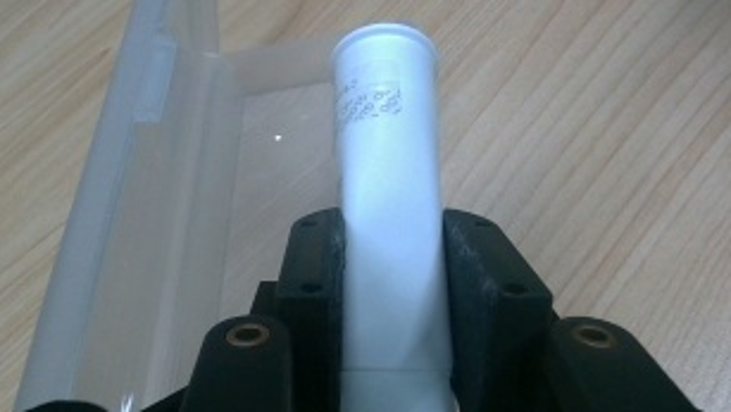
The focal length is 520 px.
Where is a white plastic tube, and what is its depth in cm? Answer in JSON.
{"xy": [386, 177], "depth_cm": 10.2}
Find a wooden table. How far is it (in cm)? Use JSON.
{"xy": [646, 132], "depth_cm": 15.7}
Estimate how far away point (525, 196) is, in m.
0.16
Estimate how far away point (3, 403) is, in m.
0.16
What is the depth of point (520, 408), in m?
0.08
